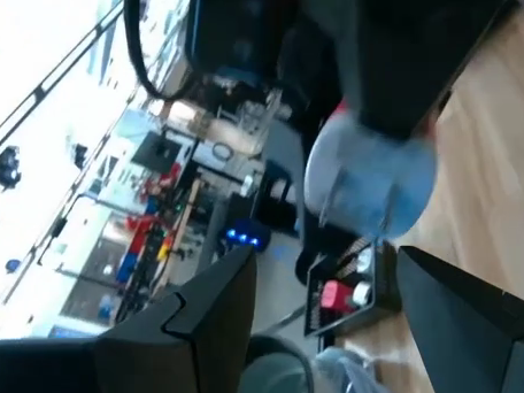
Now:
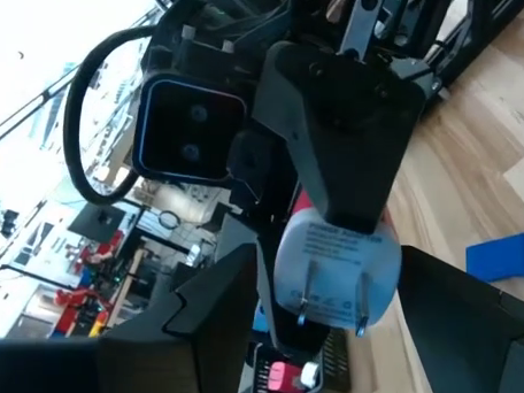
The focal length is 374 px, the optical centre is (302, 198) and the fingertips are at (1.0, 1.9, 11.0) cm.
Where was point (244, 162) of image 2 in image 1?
[294, 61]
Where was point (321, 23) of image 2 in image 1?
out of view
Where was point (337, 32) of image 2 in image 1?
out of view
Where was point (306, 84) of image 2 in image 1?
out of view
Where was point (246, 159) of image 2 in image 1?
[296, 58]
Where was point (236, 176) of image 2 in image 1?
[286, 76]
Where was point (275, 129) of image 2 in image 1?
[325, 26]
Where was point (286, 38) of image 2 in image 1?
out of view
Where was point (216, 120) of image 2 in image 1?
[268, 15]
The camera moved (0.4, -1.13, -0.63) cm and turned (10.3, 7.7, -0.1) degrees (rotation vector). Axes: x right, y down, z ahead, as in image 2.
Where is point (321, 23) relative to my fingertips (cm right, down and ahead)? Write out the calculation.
Same point in image 1: out of view, so can't triangulate
Depth by eye ~ 15.0 cm
Right of the camera = (x - centre x) * depth / focal length = (321 - 302) * 15.0 / 374 = 0.8 cm
Down from the camera = (y - centre y) * depth / focal length = (23 - 198) * 15.0 / 374 = -7.0 cm
Offset = (right, down, depth) - fingertips = (0.8, -7.0, 15.0) - (1.0, 1.9, 11.0) = (-0.2, -8.9, 4.0) cm
Between the fingers? no
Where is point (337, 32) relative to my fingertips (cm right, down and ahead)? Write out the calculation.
Same point in image 1: out of view, so can't triangulate
Depth by eye ~ 15.1 cm
Right of the camera = (x - centre x) * depth / focal length = (337 - 302) * 15.1 / 374 = 1.4 cm
Down from the camera = (y - centre y) * depth / focal length = (32 - 198) * 15.1 / 374 = -6.7 cm
Offset = (right, down, depth) - fingertips = (1.4, -6.7, 15.1) - (1.0, 1.9, 11.0) = (0.4, -8.6, 4.1) cm
Between the fingers? no
